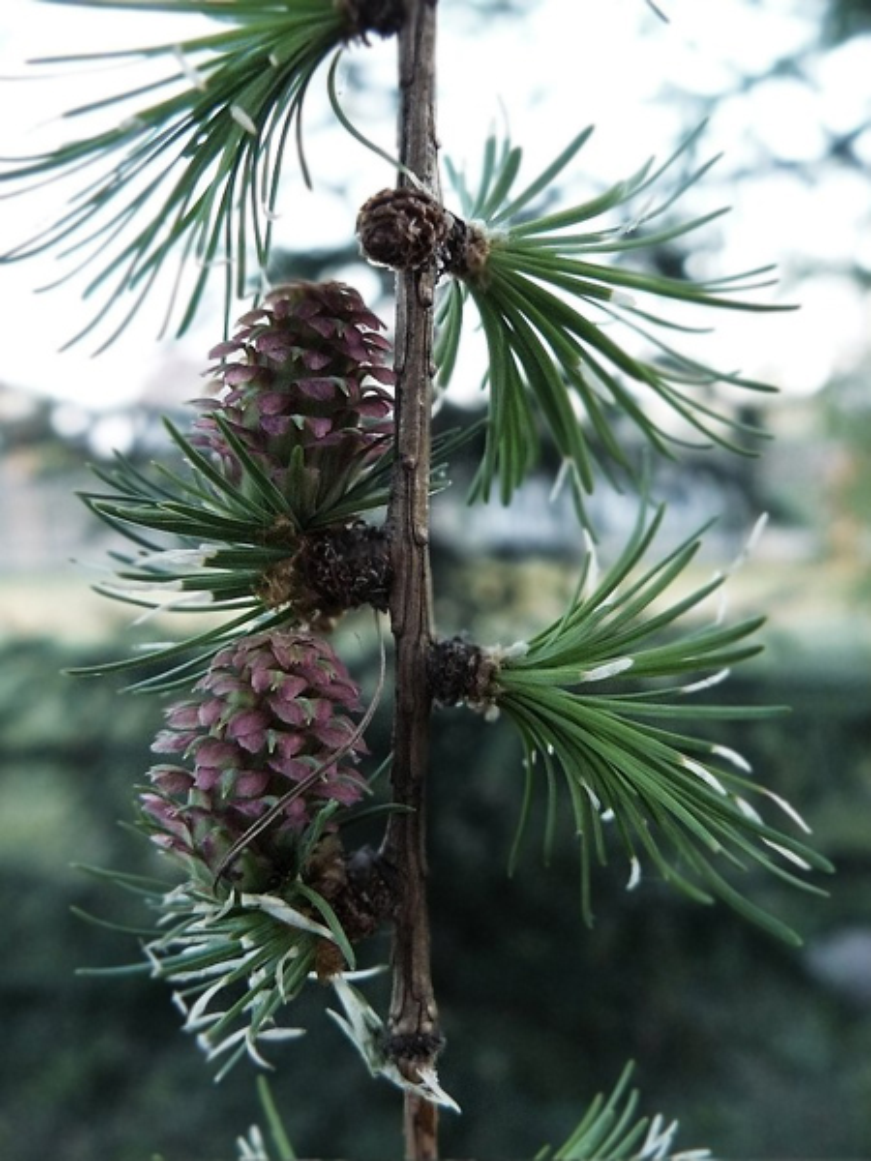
Query: How wide should I open the fingers to get around the purple young cone at (254, 753)?
Result: 1.7 centimeters.
Query: Give me the depth of the purple young cone at (254, 753).
Result: 14.7 centimeters.
Query: What's the distance from my viewpoint to the brown bud at (403, 229)?
Result: 14.6 centimeters.
Query: How far are the brown bud at (403, 229) and the purple young cone at (254, 753) from each other?
Result: 4.5 centimeters.
